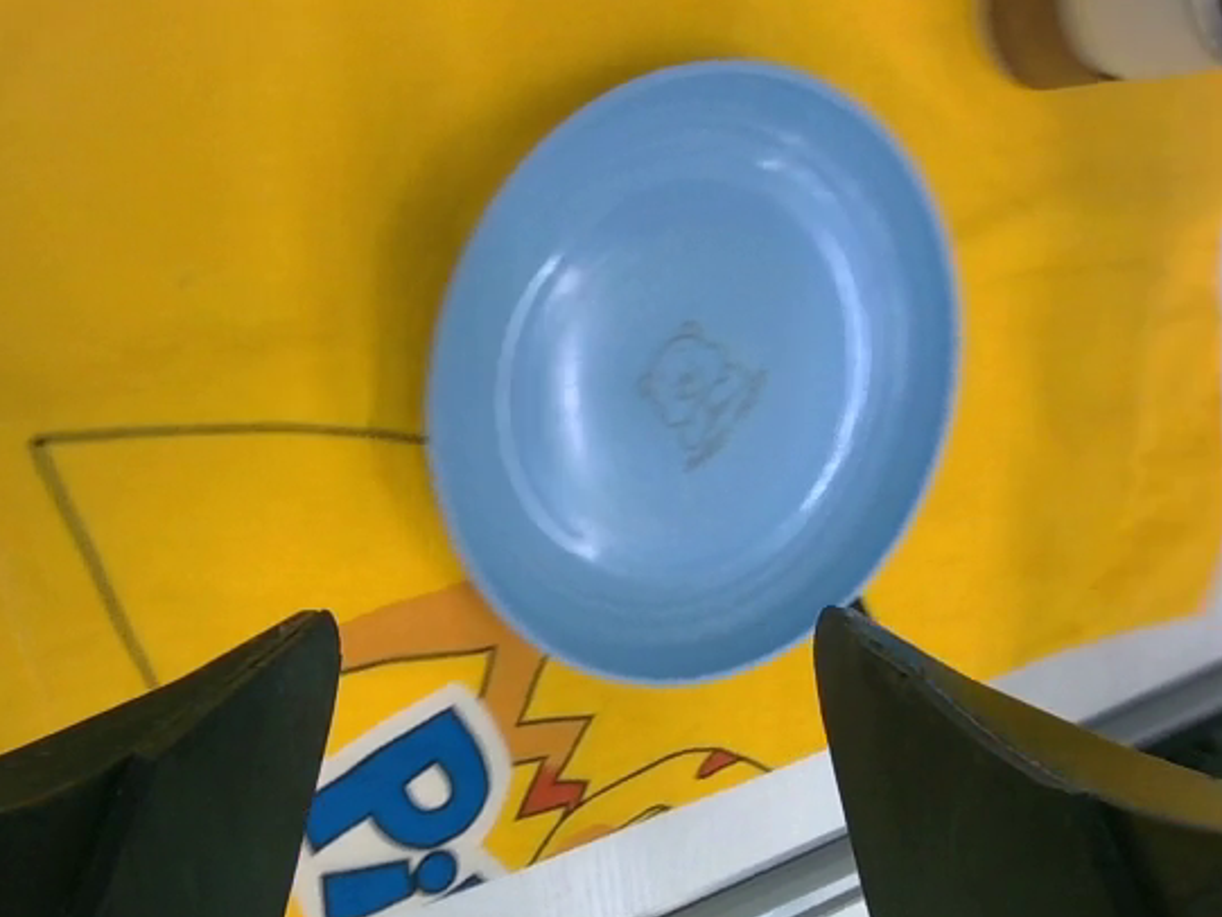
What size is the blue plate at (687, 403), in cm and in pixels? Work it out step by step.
Real size ≈ 19.5 cm
Edge pixels: (587, 667), (799, 75)
Size in pixels = √((799 − 587)² + (667 − 75)²) = 629 px
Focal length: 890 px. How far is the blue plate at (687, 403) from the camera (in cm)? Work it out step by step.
Distance = focal length × real size / size in pixels = 890 × 19.5 / 629 = 27.6 cm
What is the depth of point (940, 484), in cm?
37.4
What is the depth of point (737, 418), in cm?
31.6
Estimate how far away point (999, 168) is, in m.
0.34
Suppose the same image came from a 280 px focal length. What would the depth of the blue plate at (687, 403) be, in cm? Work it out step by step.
Distance = focal length × real size / size in pixels = 280 × 19.5 / 629 = 8.7 cm
